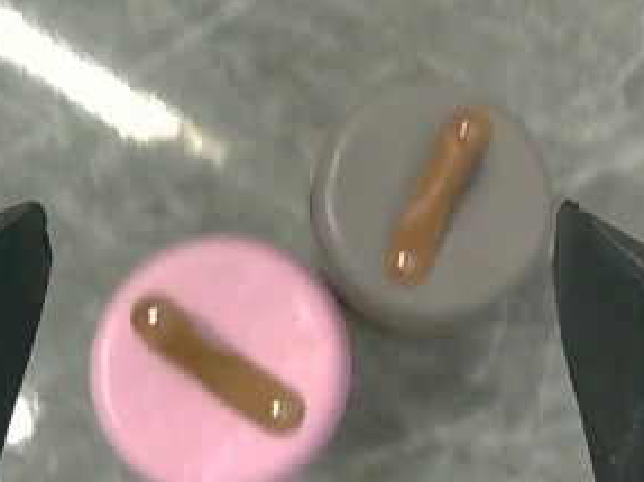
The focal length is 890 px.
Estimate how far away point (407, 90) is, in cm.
39.7
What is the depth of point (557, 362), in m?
0.522
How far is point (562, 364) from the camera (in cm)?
52.1
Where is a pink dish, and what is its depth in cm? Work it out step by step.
Position in the image: (252, 301)
Endpoints: (105, 312), (336, 427)
Size in the image = √((336 - 105)² + (427 - 312)²) = 258 px
True size ≈ 10.6 cm
Distance = focal length × true size / size in the image = 890 × 10.6 / 258 = 36.6 cm
